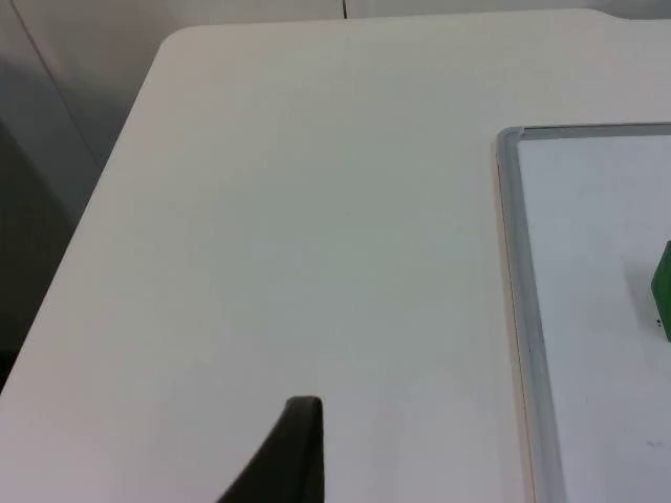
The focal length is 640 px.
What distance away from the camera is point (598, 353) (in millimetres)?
420

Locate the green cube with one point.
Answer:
[663, 288]

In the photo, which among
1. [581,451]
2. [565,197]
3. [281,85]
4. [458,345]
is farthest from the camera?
[281,85]

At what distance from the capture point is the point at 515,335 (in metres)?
0.437

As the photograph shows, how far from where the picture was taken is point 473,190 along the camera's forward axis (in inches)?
20.91

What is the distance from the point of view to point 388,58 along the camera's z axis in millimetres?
672

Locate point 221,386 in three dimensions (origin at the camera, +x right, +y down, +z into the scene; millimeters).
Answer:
(-78, 82, 428)

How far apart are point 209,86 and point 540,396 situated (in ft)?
1.499

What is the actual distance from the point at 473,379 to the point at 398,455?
7.1 cm

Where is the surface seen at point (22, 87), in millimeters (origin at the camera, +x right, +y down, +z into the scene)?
(-417, -231, 854)

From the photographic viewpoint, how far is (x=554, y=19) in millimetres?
692

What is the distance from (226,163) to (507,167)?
0.247m

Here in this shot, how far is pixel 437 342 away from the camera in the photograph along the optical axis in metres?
0.437

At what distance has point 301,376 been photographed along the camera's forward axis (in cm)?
42.8

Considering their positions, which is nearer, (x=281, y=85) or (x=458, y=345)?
(x=458, y=345)

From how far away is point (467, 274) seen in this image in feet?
1.554

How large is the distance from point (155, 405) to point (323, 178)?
239 mm

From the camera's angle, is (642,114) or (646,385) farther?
(642,114)
